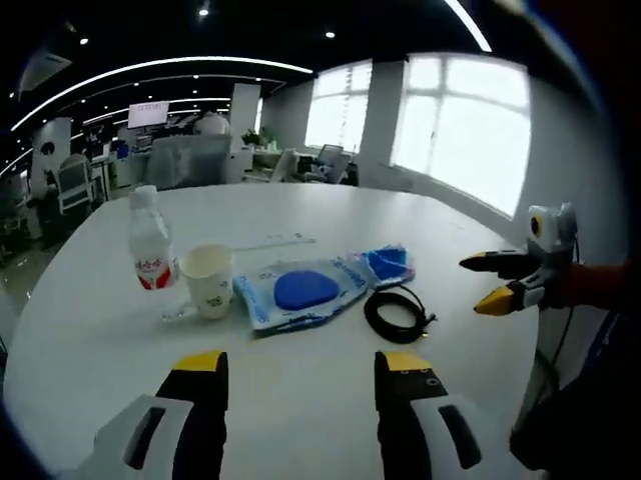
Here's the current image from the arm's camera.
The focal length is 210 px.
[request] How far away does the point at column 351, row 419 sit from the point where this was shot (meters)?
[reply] 0.167
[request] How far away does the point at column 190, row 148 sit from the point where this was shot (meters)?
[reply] 0.868
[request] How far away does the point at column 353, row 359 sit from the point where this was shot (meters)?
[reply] 0.233
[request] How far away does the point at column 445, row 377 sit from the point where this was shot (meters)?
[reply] 0.204
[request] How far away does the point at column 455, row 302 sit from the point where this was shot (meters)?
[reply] 0.330
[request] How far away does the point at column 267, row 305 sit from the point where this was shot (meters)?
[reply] 0.283
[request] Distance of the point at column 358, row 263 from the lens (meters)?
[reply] 0.384
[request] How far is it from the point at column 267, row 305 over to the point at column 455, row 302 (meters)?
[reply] 0.339
